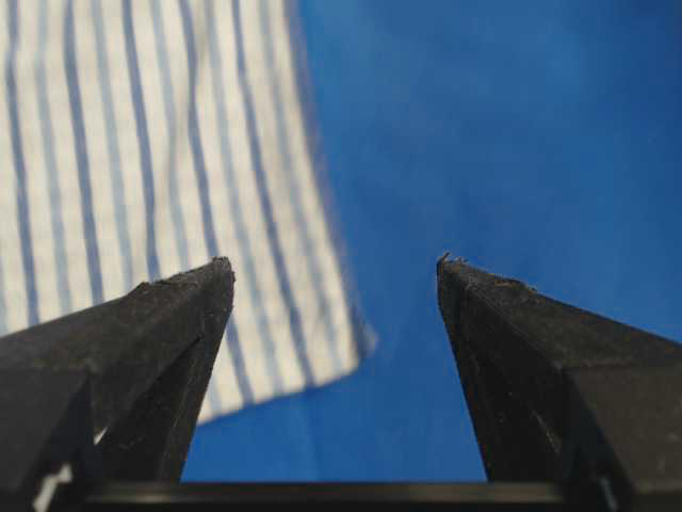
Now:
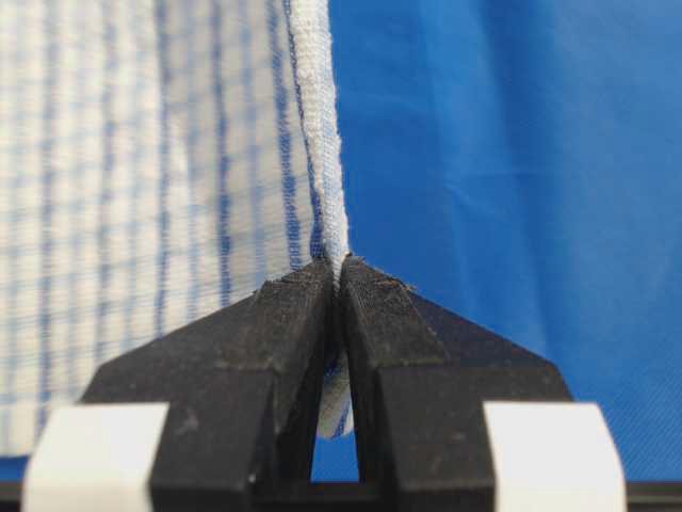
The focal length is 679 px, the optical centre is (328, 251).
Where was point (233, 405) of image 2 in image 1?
on the gripper
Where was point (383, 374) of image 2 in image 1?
on the gripper
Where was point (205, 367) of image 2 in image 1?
on the gripper
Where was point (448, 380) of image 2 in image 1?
on the gripper
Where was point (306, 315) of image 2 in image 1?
on the gripper
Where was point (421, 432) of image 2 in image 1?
on the gripper
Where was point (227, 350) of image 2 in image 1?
on the gripper
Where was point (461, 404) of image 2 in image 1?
on the gripper
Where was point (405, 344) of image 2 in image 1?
on the gripper
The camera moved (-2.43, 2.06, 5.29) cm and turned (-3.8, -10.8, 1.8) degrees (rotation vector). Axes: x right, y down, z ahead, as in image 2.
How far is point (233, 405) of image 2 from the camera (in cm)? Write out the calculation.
Same point in image 1: it moves with the camera, so can't triangulate
Depth by eye ≈ 7.7 cm
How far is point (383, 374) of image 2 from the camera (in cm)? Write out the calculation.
Same point in image 1: it moves with the camera, so can't triangulate
Depth by eye ≈ 8.2 cm
